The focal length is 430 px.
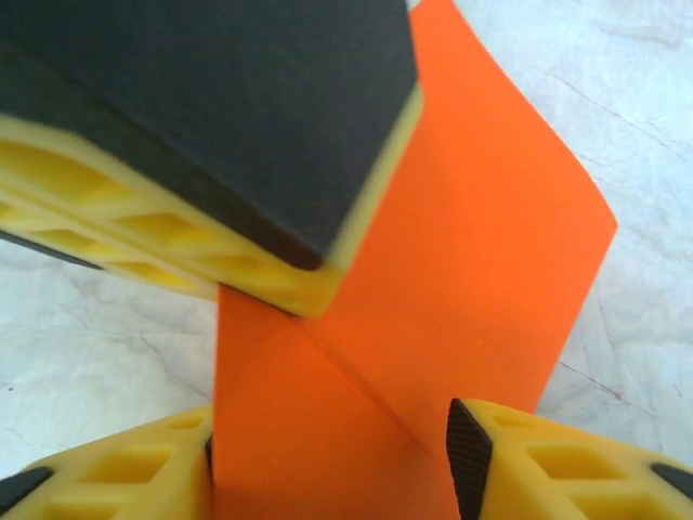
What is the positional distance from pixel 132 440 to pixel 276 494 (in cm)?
2.8

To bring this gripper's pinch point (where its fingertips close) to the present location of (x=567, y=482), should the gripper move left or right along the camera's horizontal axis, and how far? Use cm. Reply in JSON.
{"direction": "right", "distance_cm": 3.0}

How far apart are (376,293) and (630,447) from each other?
58mm

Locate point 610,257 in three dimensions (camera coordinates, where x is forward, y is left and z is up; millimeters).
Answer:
(151, -96, 2)

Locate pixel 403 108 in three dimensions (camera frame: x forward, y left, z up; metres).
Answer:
(0.055, -0.008, 0.020)

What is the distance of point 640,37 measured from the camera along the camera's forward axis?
197mm

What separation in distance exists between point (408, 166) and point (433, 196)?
1.1 centimetres

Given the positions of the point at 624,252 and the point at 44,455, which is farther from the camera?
the point at 624,252

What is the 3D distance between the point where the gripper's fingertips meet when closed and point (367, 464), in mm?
11

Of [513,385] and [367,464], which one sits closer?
[367,464]

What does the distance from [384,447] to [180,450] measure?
0.048 meters

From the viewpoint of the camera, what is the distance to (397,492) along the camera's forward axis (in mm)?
97

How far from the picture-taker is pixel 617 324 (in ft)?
0.466

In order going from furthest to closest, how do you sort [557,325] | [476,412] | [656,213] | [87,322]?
[656,213] > [557,325] > [87,322] > [476,412]

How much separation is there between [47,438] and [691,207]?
0.228 meters

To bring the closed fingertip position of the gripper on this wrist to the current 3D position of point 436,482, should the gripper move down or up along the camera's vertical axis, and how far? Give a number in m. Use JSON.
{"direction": "down", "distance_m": 0.020}

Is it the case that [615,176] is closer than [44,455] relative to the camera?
No

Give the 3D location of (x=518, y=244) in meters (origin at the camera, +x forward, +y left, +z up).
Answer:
(0.130, -0.054, 0.005)

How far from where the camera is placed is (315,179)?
4.3 centimetres

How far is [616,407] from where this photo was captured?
13.2 centimetres

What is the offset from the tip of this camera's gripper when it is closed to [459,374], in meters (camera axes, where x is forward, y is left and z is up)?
(0.020, -0.030, 0.005)

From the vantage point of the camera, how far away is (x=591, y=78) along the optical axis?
181mm

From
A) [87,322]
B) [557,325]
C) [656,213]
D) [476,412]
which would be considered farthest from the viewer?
[656,213]

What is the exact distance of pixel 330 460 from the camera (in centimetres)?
8.8

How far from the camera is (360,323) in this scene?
0.101m

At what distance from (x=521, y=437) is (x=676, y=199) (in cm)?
15.0

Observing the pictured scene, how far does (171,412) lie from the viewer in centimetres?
10.8
